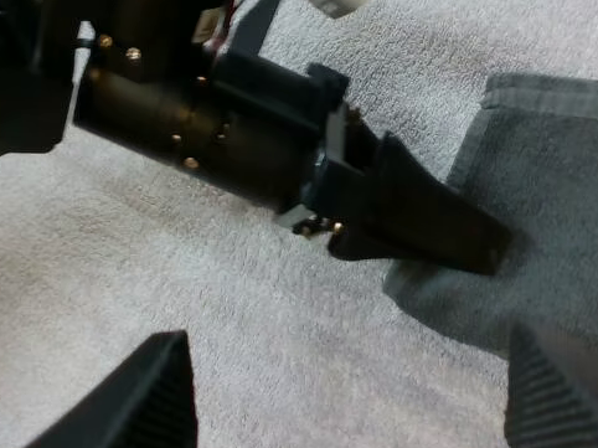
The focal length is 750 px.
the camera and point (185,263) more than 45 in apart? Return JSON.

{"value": false}

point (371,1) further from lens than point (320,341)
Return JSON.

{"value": true}

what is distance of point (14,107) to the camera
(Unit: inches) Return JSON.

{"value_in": 9.7}

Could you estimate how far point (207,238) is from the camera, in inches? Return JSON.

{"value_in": 19.0}

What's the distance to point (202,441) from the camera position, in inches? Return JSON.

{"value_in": 16.7}

